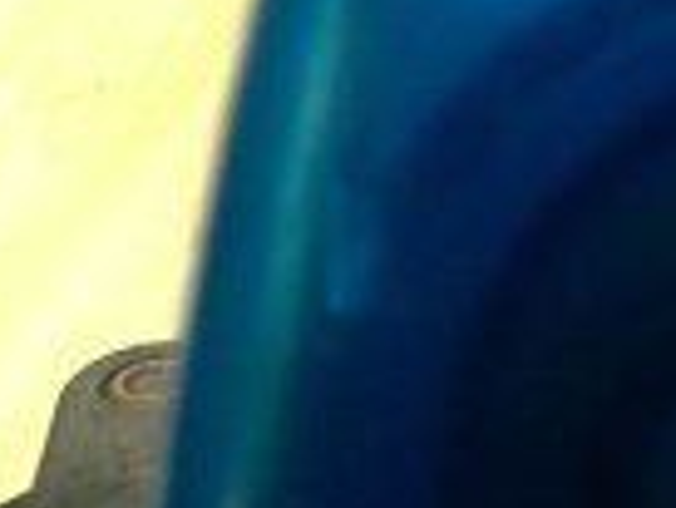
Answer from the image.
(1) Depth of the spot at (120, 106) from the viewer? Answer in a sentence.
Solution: The range from the camera to the spot at (120, 106) is 25.9 centimeters.
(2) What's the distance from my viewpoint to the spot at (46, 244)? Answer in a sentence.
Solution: As far as I can tell, the spot at (46, 244) is 25.8 centimeters from the camera.
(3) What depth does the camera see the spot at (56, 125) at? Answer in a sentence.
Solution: The z-distance from the camera to the spot at (56, 125) is 26.1 centimeters.
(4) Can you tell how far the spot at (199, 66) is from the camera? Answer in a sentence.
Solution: Along the camera's viewing axis, the spot at (199, 66) is 25.6 centimeters out.
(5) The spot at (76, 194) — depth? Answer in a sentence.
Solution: Seen from the camera, the spot at (76, 194) lies at a depth of 25.8 centimeters.
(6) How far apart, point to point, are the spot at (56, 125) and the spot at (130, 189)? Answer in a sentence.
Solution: As the crow flies, the spot at (56, 125) to the spot at (130, 189) is 2.5 centimeters.
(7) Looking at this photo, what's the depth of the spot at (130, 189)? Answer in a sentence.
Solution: The spot at (130, 189) lies at roughly 25.5 centimeters from the camera.
